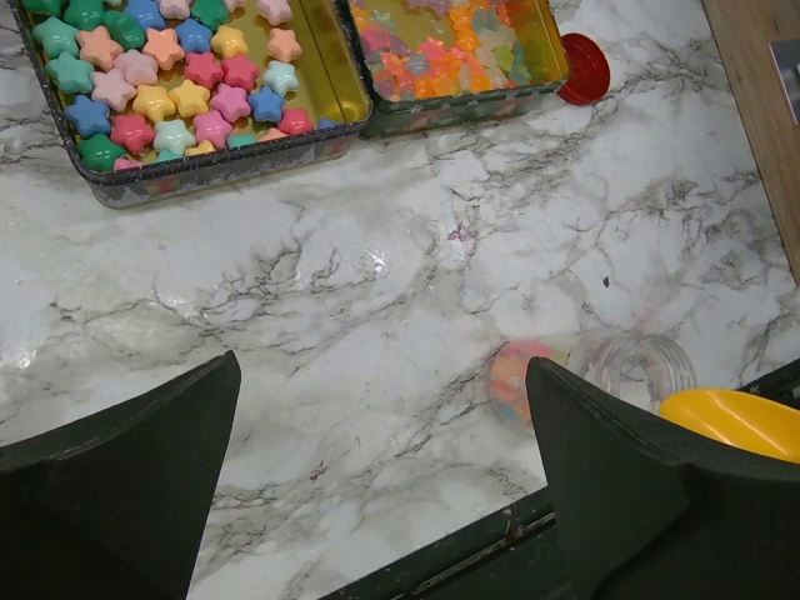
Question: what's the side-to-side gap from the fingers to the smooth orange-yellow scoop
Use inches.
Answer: 7.4 inches to the right

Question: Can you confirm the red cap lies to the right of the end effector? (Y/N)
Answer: Y

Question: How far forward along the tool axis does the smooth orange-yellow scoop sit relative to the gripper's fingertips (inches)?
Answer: Approx. 1.3 inches

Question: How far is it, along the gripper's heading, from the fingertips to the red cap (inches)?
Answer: Approx. 14.1 inches

